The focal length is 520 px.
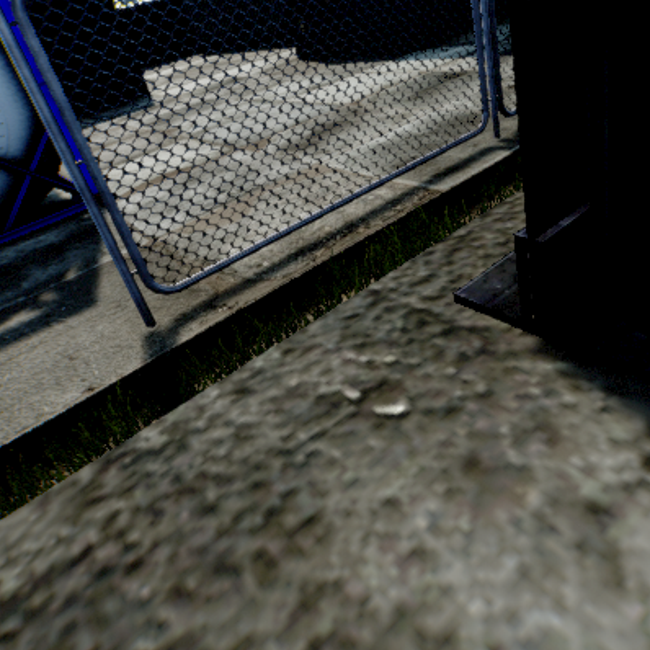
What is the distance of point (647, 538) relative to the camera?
4.12ft

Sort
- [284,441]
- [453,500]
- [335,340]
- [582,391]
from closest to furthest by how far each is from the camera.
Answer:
[453,500] → [582,391] → [284,441] → [335,340]

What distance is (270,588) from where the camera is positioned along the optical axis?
1.42 metres

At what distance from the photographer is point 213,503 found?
1.68 m

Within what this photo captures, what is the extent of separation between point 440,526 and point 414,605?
199mm

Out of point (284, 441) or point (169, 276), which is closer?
point (284, 441)

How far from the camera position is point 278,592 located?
55.3 inches

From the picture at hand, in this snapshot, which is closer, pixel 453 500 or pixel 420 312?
pixel 453 500

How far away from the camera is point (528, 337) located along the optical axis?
1.88 meters

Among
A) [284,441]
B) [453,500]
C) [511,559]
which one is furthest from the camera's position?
[284,441]

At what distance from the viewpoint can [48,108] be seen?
2.83 metres

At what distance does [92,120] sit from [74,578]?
14750mm

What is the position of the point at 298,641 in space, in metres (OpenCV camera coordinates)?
(-0.06, 0.70, 1.30)

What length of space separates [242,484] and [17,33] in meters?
6.12

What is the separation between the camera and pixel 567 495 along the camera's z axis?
4.55 feet

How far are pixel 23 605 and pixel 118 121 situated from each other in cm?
1288

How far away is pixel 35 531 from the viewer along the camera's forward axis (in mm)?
1781

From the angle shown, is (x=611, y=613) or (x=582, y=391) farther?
(x=582, y=391)

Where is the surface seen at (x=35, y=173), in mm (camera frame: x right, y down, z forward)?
(-3405, -1812, 6114)

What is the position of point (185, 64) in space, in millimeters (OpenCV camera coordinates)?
(-6318, -11880, 22561)

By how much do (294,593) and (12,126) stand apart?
641 centimetres

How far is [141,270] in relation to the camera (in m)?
3.49

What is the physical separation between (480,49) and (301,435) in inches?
167
